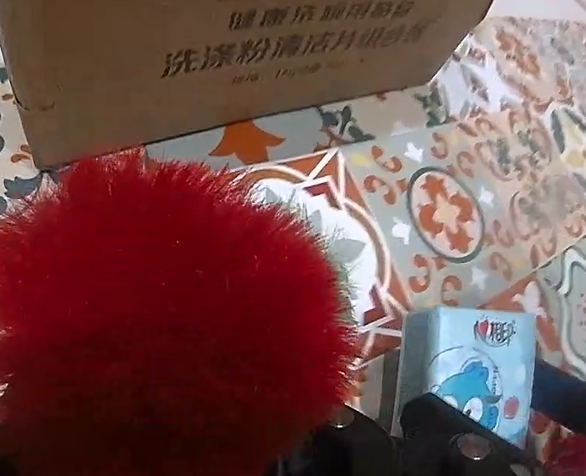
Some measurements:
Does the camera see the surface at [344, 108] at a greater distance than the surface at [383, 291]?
yep
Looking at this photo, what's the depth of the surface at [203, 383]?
64 mm
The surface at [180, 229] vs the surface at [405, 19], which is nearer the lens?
the surface at [180, 229]
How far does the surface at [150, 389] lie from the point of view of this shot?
62 mm
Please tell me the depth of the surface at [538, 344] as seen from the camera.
229 mm
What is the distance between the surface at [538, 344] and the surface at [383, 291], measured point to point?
104 mm
